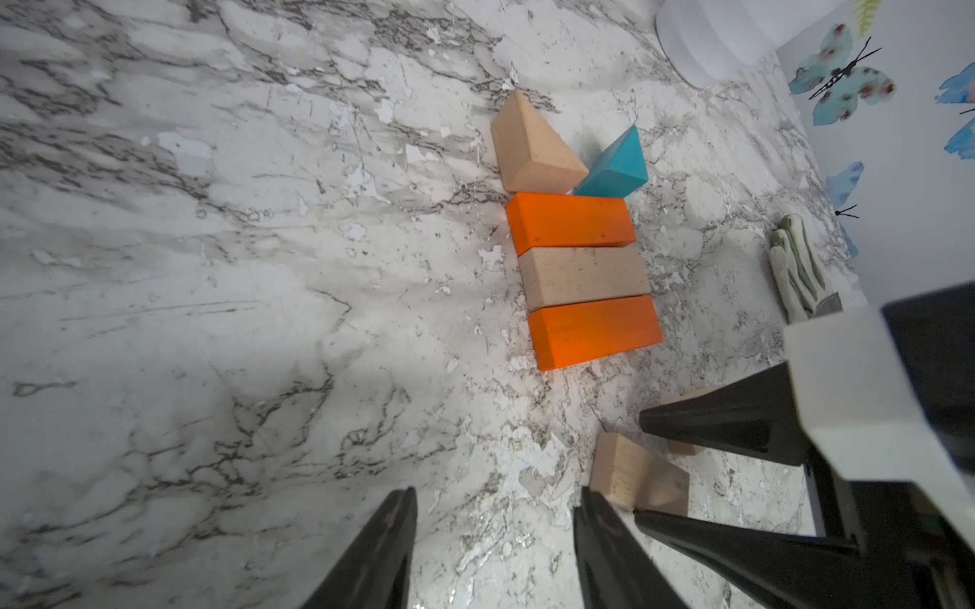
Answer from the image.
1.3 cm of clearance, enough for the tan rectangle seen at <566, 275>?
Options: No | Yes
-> No
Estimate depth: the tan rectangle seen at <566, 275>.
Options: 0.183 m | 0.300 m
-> 0.183 m
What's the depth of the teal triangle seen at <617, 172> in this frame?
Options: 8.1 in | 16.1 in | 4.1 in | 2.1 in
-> 8.1 in
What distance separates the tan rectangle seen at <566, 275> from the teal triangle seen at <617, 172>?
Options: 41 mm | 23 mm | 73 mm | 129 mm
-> 73 mm
